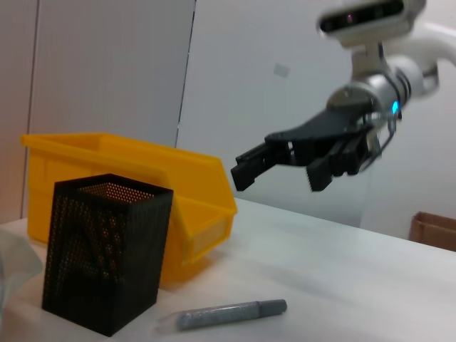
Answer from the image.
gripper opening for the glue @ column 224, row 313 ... 1.6 cm
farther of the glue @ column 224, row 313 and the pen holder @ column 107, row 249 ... the glue
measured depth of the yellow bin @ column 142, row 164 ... 42.9 cm
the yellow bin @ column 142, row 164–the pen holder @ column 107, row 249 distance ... 11.5 cm
